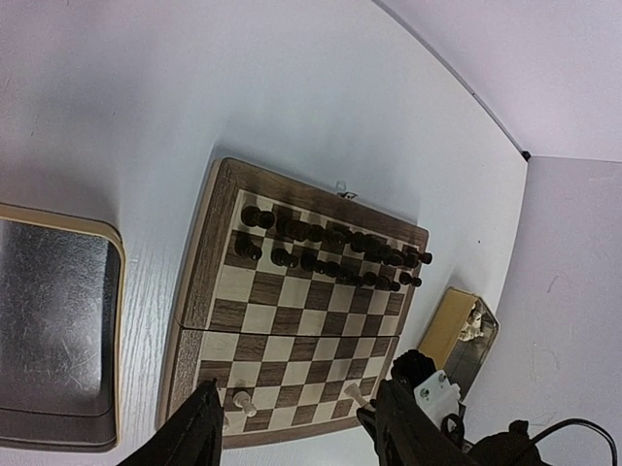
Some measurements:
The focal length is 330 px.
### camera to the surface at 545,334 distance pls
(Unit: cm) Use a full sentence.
The surface at 545,334 is at a depth of 58.4 cm.

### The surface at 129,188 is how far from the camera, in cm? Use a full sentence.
Measured from the camera, the surface at 129,188 is 23.7 cm away.

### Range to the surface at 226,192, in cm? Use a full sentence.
The surface at 226,192 is at a depth of 25.9 cm.

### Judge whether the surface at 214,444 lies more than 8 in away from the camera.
No.

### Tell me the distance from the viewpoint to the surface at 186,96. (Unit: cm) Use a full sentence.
The range from the camera to the surface at 186,96 is 25.0 cm.

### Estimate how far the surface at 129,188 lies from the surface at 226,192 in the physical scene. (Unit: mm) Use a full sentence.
The real-world distance between the surface at 226,192 and the surface at 129,188 is approximately 79 mm.

